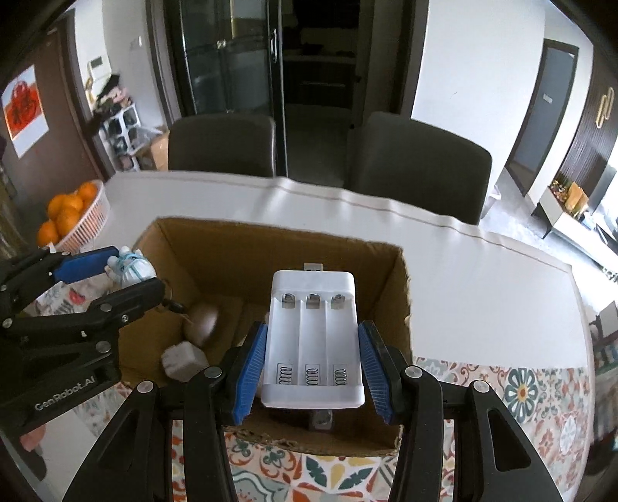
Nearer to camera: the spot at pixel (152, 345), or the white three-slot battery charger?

From the camera's viewpoint, the closer of the spot at pixel (152, 345) and the white three-slot battery charger is the white three-slot battery charger.

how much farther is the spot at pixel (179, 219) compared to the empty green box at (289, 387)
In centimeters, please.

I can't spot any empty green box.

